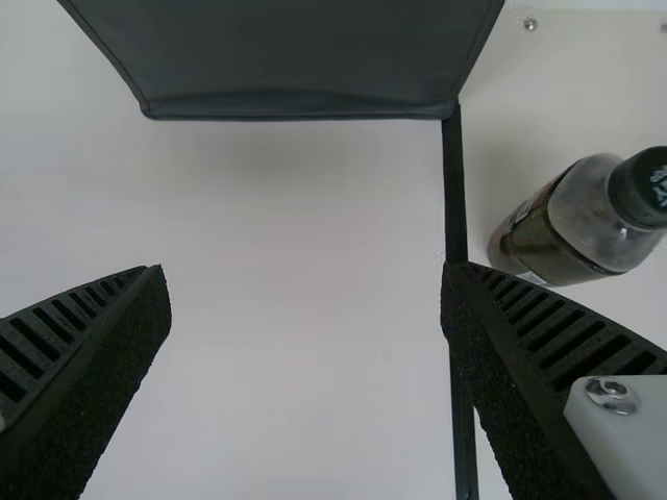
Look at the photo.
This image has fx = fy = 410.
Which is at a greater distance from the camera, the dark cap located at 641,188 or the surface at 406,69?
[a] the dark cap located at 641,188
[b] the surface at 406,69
b
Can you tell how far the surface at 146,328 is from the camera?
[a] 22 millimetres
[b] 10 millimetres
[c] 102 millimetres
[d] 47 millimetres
c
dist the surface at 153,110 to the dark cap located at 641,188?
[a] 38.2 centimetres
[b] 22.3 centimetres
a
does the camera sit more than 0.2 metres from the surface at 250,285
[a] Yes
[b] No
a
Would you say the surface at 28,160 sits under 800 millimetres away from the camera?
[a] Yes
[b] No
a
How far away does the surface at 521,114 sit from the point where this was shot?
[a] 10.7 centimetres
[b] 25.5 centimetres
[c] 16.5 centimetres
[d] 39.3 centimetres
d
